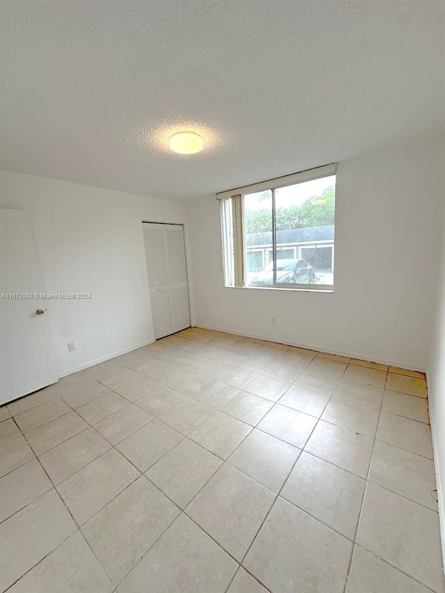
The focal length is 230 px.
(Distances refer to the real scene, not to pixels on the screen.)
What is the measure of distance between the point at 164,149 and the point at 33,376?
282cm

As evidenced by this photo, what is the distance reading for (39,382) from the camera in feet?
8.77

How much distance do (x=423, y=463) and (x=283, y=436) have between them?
906 millimetres

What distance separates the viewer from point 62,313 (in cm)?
295

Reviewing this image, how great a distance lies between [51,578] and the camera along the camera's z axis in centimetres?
108

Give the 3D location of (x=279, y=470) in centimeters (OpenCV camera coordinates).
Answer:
(38, 117, 156)

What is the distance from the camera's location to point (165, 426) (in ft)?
6.60

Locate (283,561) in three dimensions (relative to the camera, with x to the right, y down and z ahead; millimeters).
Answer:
(290, 1262, 1104)

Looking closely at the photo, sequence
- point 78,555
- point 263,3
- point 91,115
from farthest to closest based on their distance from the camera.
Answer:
point 91,115
point 78,555
point 263,3

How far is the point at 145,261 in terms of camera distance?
3857 mm

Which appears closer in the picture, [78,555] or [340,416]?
[78,555]

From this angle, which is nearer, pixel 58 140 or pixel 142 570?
pixel 142 570

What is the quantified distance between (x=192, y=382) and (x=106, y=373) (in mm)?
1199

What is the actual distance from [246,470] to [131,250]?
322 centimetres

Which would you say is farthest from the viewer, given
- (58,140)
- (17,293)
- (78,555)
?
(17,293)

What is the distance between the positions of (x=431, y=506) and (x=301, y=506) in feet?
2.34

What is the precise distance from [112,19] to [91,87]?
1.58 ft

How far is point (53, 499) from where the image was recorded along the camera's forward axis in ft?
4.76

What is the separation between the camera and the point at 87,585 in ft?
3.44

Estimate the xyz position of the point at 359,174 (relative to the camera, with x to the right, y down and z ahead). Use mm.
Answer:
(1579, -1407, 2664)

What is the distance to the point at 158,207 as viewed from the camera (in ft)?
12.9

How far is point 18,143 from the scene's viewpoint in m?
1.90

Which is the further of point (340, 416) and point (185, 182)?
point (185, 182)
